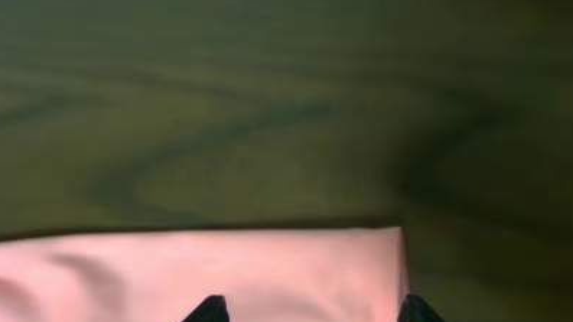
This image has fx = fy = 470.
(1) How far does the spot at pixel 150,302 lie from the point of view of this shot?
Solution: 19.3cm
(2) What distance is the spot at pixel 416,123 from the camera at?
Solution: 18.8cm
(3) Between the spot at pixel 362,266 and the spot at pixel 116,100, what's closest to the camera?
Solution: the spot at pixel 362,266
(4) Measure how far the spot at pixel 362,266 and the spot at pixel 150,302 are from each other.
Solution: 8.7cm
